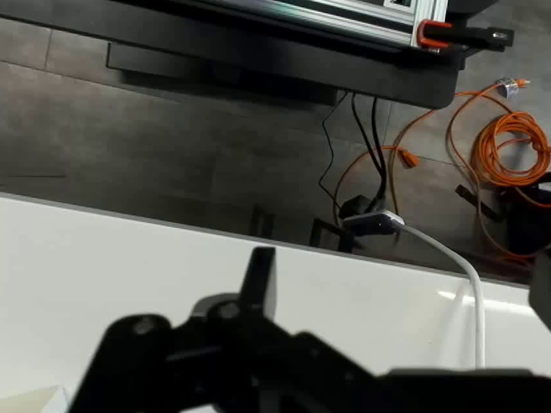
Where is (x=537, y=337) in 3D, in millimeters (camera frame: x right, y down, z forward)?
(295, 148, 514)

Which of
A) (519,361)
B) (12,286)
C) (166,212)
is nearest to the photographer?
(12,286)

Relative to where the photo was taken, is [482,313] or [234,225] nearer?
[482,313]

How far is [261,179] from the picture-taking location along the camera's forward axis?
1.32 metres

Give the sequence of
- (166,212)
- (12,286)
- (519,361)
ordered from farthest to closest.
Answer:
(166,212)
(519,361)
(12,286)

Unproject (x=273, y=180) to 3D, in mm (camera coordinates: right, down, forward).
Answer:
(-3, -73, 1327)

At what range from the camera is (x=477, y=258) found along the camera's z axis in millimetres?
1412

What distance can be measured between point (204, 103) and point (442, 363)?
98.3 centimetres

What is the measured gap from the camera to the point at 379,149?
1.35 m

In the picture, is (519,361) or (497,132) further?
(497,132)

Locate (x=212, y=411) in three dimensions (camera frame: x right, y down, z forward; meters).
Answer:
(-0.063, 0.208, 0.487)

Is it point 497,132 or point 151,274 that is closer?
point 151,274

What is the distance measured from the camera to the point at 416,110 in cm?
136.9

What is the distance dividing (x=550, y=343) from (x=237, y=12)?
1.675 ft

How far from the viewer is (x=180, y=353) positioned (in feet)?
0.36

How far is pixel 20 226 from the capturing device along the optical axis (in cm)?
45.7

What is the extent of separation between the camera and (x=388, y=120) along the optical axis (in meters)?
1.36

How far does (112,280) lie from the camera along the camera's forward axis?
1.537 ft

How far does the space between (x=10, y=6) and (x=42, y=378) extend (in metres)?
0.39

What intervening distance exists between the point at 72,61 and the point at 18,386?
3.291 ft

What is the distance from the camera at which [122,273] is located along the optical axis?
46.9 centimetres

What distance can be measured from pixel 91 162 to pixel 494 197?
1148 millimetres

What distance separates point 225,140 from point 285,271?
0.87m
